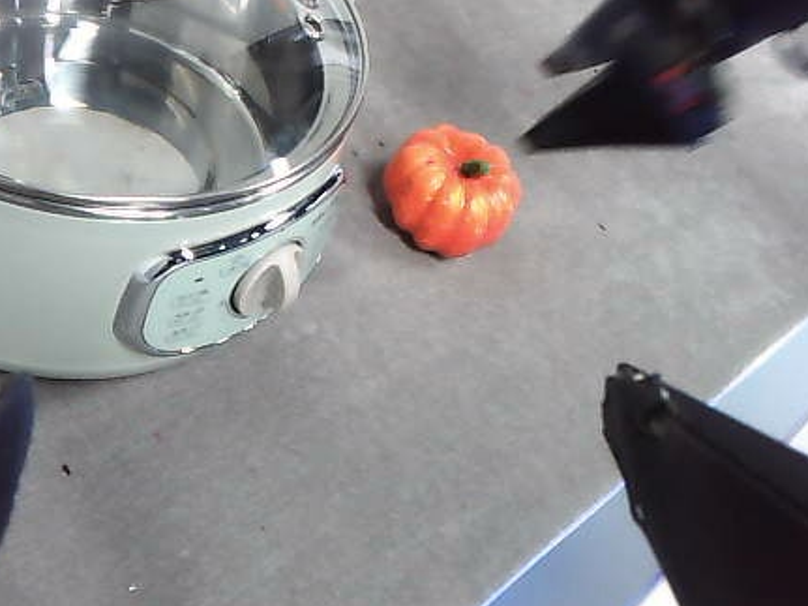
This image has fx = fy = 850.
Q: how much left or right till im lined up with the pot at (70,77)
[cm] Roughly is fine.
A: Left: 14 cm.
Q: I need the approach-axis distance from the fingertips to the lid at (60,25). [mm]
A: Approx. 345 mm.
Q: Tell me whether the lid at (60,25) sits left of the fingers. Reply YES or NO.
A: YES.
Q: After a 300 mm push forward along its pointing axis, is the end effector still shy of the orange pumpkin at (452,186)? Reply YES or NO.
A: YES.
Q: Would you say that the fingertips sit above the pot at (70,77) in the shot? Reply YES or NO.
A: NO.
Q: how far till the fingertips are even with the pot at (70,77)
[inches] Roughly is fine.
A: Approx. 14 in.
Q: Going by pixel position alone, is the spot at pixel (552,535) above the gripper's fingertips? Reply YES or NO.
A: NO.
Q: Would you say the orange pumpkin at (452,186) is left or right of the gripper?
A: Right.
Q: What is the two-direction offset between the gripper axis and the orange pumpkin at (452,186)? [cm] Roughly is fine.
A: Right: 8 cm, down: 8 cm.
